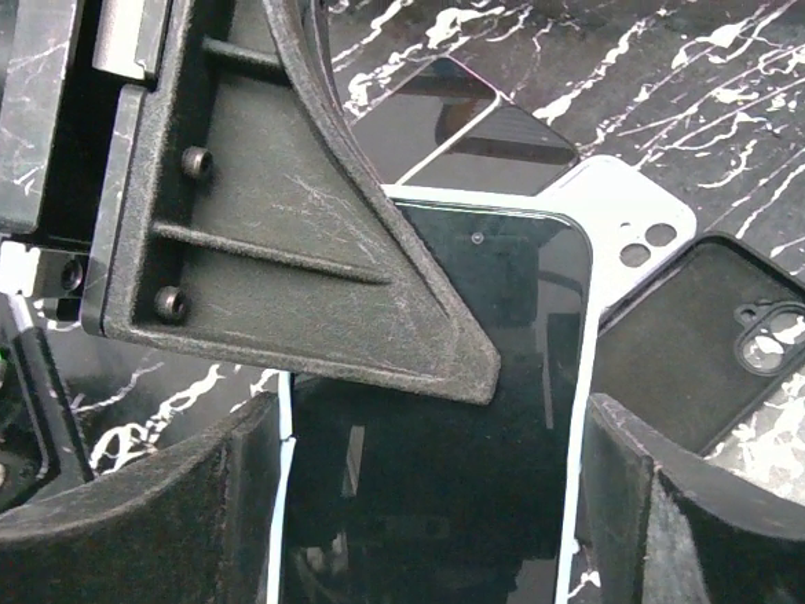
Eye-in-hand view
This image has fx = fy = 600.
**Question:** Of the white case at pixel 633,227 and the phone at pixel 502,317, which is nearer to your fingertips?
**Answer:** The phone.

